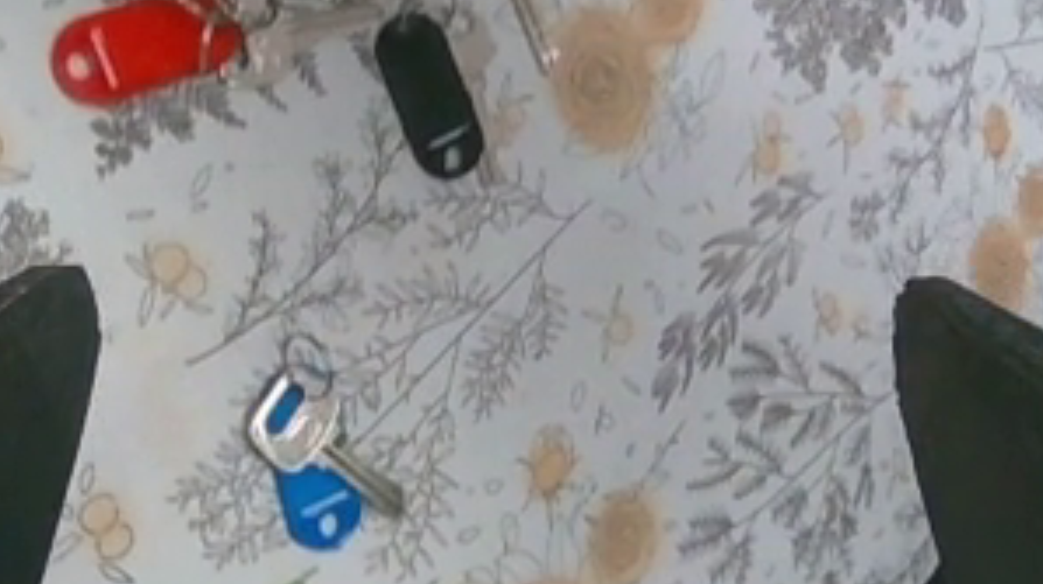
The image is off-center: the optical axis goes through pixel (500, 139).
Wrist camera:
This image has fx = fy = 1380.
Question: Using a camera-centered coordinate system with x forward, y left, z up, where is the red key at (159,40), in centimetres?
Answer: (33.5, 8.3, 2.4)

Question: What is the position of the black tag in centimetres, measured from the camera along the axes x forward, y left, z up?
Answer: (38.2, 2.4, 2.2)

